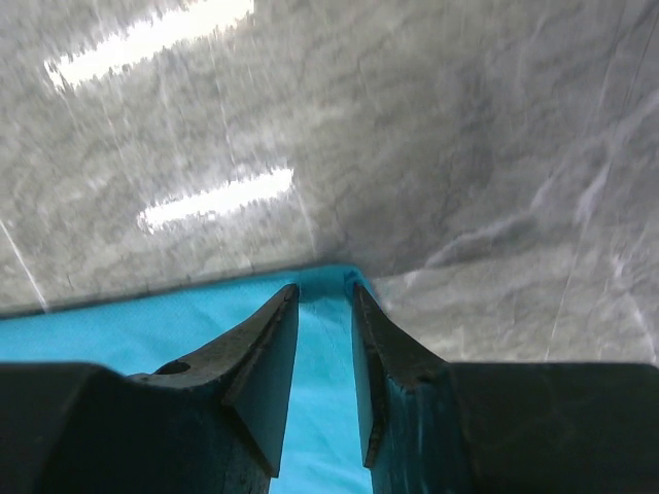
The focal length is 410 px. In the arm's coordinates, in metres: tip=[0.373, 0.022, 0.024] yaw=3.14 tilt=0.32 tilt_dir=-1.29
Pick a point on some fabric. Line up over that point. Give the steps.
Fabric: at (134, 337)
Spot straight below the gripper: (326, 277)
Offset right in the image ~ -0.088 m
Offset up in the image ~ -0.037 m
Image right, in the arm's axes = (cos(yaw), sin(yaw)) = (cos(3.14), sin(3.14)) = (-1.000, 0.002)
Image up, in the arm's axes = (-sin(yaw), cos(yaw)) = (-0.002, -1.000)
Move = offset right * image right + offset up * image up = -0.088 * (-1.000, 0.002) + (-0.037) * (-0.002, -1.000) = (0.088, 0.037) m
New position = tip + move = (0.373, 0.022) + (0.088, 0.037) = (0.461, 0.059) m
Distance to move = sqrt(0.088**2 + 0.037**2) = 0.095 m
Lined up already (within 0.02 m)? 0.095 >= 0.02, so no
